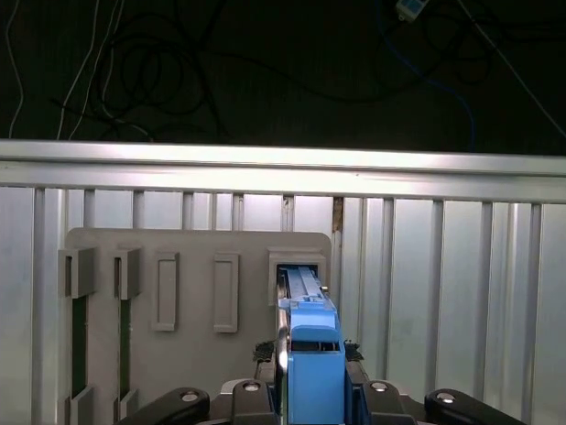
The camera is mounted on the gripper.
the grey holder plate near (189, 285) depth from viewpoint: 27.7 cm
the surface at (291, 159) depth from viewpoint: 28.5 cm
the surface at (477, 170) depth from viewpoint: 28.6 cm
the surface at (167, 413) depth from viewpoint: 9.7 cm
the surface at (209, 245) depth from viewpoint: 27.6 cm
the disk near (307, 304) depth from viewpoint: 15.8 cm
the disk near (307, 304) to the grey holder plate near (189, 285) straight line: 14.5 cm
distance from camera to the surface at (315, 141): 109.6 cm
